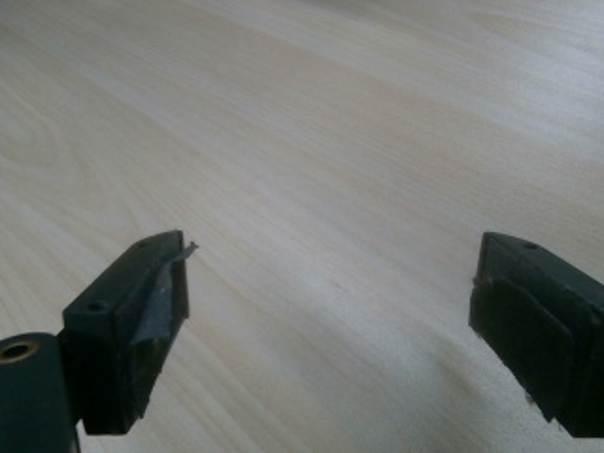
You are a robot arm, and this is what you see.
Input: What's the spatial distance between the spot at (440,274) and the spot at (569,189)?
A) 37 mm
B) 56 mm
Output: B) 56 mm
Input: So which is further, the spot at (216,108) or the spot at (25,352)?
A) the spot at (25,352)
B) the spot at (216,108)
Output: B) the spot at (216,108)
Input: Ranking the spot at (233,387) and the spot at (189,104) by distance from the camera, which comes out farther?
A) the spot at (233,387)
B) the spot at (189,104)
Output: B) the spot at (189,104)
Input: Depth estimate for the spot at (569,189), please.
A) 277 mm
B) 146 mm
Output: B) 146 mm
Input: Where along the depth axis is the spot at (448,185), counting from the camera?
A) 431 mm
B) 155 mm
C) 259 mm
D) 719 mm
Output: B) 155 mm
Input: i need the depth for the spot at (440,274)
A) 138 mm
B) 64 mm
Output: A) 138 mm
Input: For the log: distance between the spot at (216,108) and the spot at (233,387)?
A) 67 mm
B) 34 mm
C) 132 mm
Output: C) 132 mm
